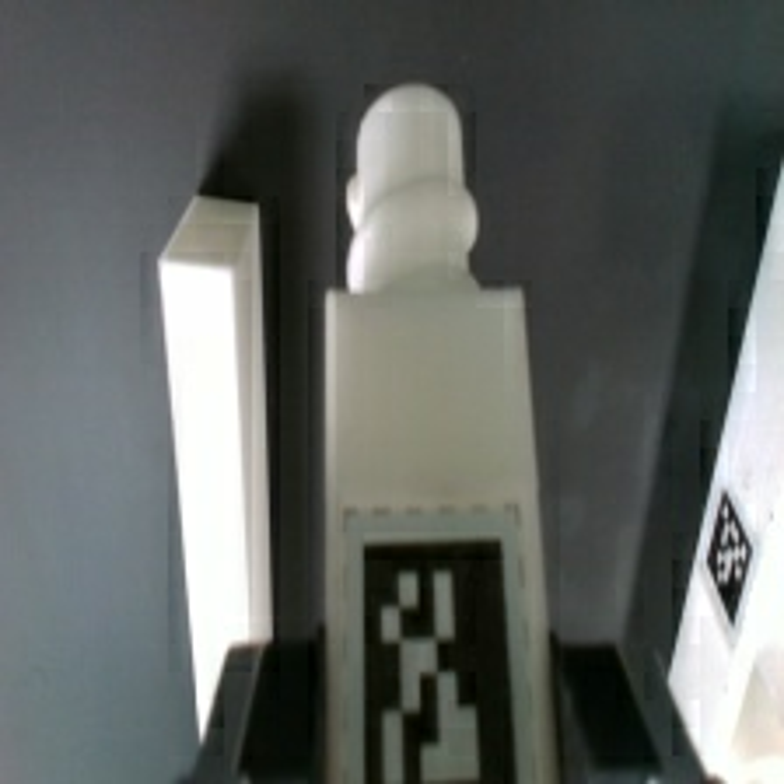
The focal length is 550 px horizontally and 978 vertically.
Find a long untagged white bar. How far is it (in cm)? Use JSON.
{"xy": [211, 274], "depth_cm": 16.3}
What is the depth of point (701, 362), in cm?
19.3
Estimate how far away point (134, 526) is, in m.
0.222
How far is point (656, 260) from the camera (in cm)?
18.3
